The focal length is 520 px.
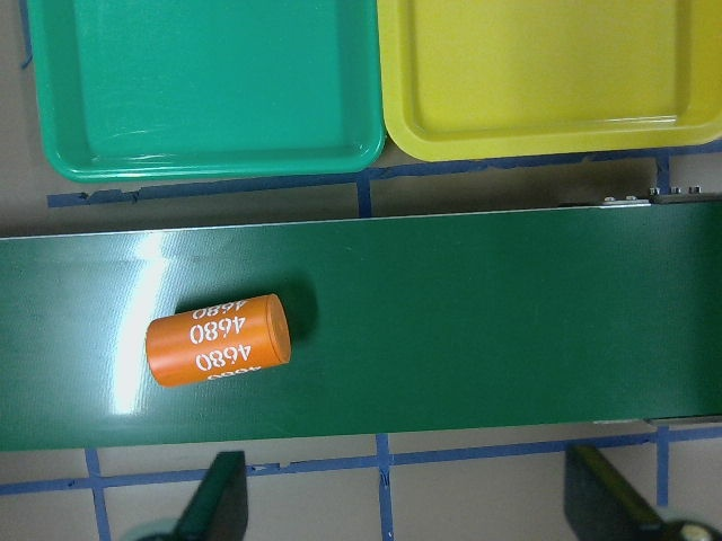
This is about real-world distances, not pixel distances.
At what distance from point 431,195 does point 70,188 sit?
285mm

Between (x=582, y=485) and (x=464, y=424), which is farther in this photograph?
(x=464, y=424)

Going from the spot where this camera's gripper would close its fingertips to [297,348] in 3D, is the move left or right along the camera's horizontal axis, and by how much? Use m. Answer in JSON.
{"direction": "left", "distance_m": 0.059}

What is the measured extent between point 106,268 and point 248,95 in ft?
0.541

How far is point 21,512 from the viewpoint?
449mm

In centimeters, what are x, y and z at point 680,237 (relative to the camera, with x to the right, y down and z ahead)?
(20.9, -2.0, 34.8)

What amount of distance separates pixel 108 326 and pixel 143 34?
0.722ft

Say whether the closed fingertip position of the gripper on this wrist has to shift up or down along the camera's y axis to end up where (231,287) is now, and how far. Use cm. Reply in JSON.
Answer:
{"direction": "up", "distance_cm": 4.6}

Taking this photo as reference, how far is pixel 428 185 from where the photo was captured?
0.411m

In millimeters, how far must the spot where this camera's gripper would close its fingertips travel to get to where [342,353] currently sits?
201

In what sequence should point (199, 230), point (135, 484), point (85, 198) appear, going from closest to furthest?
point (199, 230), point (85, 198), point (135, 484)

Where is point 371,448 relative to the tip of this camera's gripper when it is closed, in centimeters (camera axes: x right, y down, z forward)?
(-0.7, 9.3, 28.2)

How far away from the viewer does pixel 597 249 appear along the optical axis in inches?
13.72

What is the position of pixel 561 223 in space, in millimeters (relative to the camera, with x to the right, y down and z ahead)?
(128, -29, 346)

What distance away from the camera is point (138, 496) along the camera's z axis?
0.447 meters

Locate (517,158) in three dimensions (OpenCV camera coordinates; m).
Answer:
(0.117, -0.085, 0.409)

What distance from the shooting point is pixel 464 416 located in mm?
363

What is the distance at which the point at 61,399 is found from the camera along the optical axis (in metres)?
0.362

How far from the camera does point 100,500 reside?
447 mm

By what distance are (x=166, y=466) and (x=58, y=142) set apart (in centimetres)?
27.4

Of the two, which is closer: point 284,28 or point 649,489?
point 284,28

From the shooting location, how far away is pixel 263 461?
44.3 centimetres

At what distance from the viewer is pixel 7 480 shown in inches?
17.48

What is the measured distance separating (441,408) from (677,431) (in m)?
0.231

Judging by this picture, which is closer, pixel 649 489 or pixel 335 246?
pixel 335 246

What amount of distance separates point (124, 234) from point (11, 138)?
0.152m

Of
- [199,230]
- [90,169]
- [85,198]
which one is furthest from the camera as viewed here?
[85,198]
